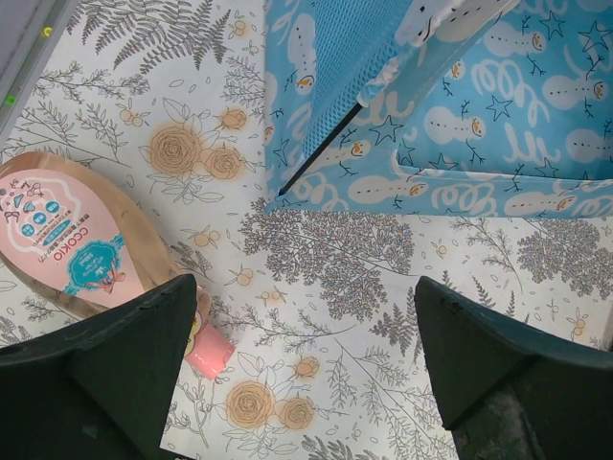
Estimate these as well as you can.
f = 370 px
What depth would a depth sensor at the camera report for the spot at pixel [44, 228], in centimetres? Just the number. 24.2
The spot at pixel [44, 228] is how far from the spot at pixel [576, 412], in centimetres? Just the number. 28.5
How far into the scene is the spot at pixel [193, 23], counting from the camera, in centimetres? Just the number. 31.6
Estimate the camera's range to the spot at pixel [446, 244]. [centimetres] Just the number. 34.4
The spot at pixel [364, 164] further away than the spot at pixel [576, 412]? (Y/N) Y
